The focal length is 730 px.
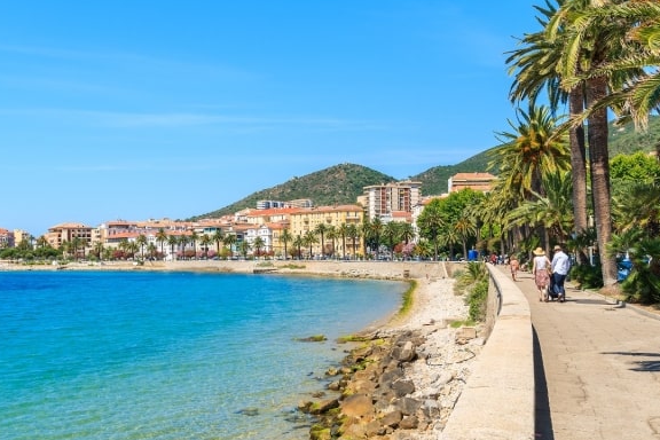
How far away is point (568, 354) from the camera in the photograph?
38.2 ft

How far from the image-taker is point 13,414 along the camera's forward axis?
1558 cm

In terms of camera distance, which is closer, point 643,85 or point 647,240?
point 643,85

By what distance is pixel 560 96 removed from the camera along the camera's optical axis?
99.5 ft

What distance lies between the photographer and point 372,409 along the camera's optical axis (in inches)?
538

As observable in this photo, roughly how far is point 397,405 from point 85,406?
7.11 m

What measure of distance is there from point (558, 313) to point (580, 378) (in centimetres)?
1016

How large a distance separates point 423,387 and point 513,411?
978 cm

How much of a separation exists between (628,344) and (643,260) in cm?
920

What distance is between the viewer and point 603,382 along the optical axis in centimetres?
921

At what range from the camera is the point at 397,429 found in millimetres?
11866

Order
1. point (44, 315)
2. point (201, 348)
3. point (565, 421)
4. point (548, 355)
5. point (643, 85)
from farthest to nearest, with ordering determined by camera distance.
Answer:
point (44, 315), point (201, 348), point (548, 355), point (643, 85), point (565, 421)

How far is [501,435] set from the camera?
16.2 feet

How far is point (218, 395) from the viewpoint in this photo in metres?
16.5

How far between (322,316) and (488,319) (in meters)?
22.0

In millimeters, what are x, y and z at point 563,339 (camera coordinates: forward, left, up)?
(13607, -4315, -2221)

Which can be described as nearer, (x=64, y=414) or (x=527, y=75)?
(x=64, y=414)

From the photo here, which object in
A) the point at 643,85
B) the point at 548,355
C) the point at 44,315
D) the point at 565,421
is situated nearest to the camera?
the point at 565,421

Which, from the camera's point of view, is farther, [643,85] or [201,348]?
[201,348]

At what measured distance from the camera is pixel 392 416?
12.4 m

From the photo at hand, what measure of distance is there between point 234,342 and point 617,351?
18684 millimetres

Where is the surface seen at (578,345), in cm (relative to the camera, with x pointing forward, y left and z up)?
(1275, -430, -218)

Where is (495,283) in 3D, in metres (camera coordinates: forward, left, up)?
(24.29, -5.47, -2.11)
